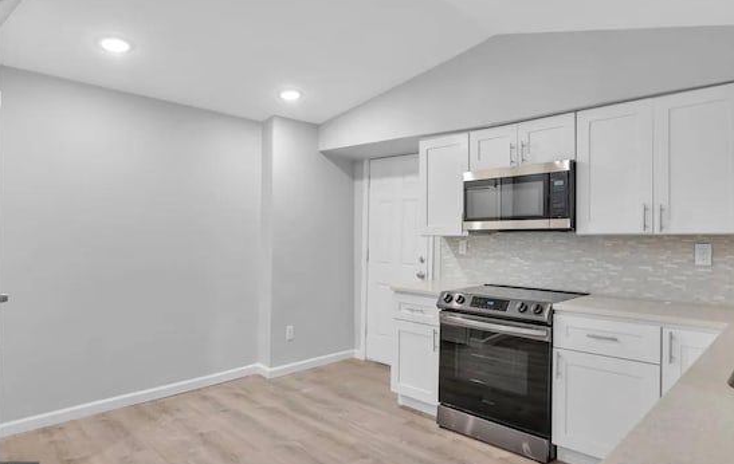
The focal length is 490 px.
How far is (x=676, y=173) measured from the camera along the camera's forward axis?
2548 millimetres

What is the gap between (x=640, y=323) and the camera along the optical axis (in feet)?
7.92

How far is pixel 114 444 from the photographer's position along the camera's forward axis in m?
3.02

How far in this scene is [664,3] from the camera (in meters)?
2.24

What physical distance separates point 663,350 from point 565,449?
31.8 inches

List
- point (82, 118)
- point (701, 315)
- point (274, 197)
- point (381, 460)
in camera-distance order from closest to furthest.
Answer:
1. point (701, 315)
2. point (381, 460)
3. point (82, 118)
4. point (274, 197)

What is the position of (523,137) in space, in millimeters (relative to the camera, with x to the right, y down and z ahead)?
(1027, -619, 3173)

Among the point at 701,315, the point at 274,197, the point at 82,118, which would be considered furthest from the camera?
the point at 274,197

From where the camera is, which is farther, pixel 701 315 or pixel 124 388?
pixel 124 388

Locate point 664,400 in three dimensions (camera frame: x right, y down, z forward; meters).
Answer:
(0.68, 0.38, 1.11)

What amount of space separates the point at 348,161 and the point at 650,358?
10.7 feet

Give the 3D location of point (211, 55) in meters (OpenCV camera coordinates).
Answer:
(-1.03, -1.17, 3.25)

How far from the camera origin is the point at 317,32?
3064mm

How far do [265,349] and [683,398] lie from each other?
12.2 ft

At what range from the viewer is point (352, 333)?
4992 millimetres

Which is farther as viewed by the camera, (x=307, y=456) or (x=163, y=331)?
(x=163, y=331)

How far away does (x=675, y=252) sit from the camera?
282cm

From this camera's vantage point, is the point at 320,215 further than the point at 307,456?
Yes

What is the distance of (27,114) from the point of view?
320 cm

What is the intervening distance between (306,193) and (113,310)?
1.83 m

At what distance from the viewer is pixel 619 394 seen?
8.16 ft

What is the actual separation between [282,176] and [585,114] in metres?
2.54

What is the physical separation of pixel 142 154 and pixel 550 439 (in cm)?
335
